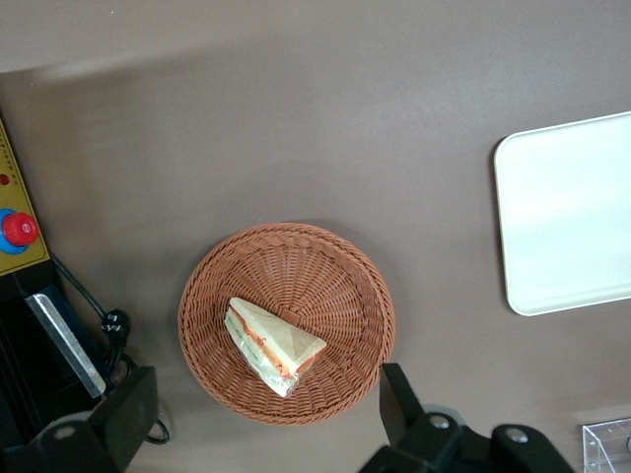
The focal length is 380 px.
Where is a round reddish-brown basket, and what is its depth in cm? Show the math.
Position in the image: (335, 287)
Edge pixels: (177, 323), (394, 323)
Span in pixels = 394 - 177 = 217 px
Real span ~ 29.2 cm
Distance from the camera = focal length * real span / span in pixels = 380 * 29.2 / 217 = 51.1 cm
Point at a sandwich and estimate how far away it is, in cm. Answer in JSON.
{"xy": [272, 344], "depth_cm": 47.2}
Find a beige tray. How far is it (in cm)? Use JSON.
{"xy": [572, 227], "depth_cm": 54.2}
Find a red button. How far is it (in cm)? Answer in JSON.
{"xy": [19, 231], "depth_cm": 46.7}
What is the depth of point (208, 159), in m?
0.53
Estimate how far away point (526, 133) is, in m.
0.52
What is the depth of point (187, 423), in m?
0.61
